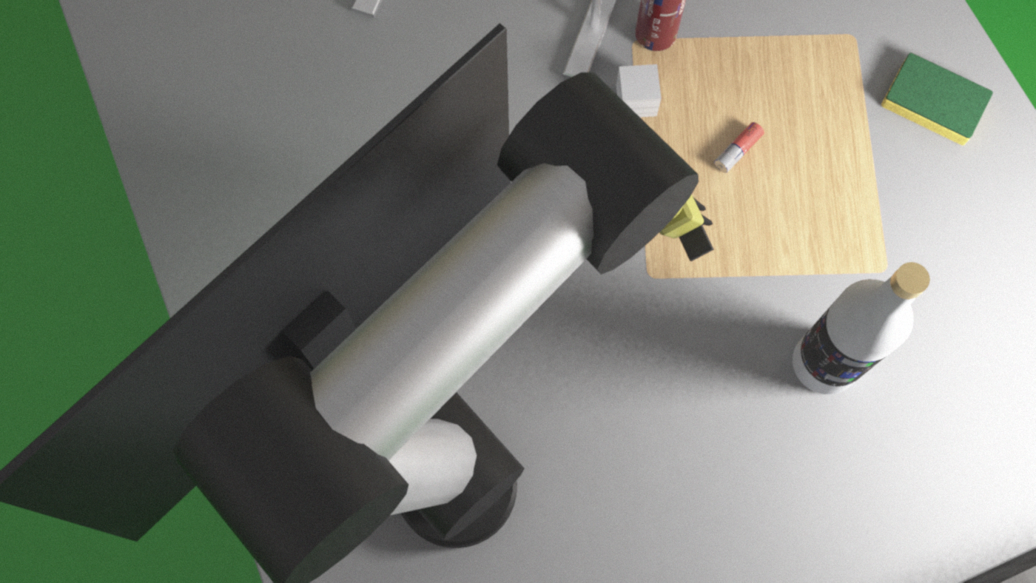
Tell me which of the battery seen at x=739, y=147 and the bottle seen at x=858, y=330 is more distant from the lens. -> battery
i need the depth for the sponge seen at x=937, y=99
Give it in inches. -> 53.3
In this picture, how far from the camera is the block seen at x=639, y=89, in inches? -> 52.6
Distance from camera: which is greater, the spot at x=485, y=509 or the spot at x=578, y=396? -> spot at x=578, y=396
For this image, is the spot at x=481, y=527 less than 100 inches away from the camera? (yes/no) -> Yes.
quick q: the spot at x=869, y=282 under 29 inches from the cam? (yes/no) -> No.
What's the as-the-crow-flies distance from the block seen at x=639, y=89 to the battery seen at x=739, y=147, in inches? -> 5.5
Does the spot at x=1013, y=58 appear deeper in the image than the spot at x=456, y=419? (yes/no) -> Yes.
